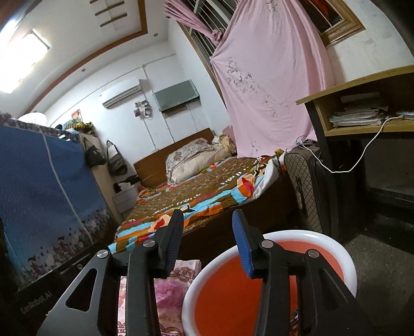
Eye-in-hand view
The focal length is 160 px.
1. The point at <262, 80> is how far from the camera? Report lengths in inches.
40.4 inches
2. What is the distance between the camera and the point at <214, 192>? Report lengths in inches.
39.7 inches
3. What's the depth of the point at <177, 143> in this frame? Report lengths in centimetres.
256.7 centimetres
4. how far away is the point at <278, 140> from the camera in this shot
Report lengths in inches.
46.5 inches
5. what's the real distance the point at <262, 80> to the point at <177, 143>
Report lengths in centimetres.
180.2 centimetres
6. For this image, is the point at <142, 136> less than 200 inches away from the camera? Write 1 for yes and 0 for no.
1
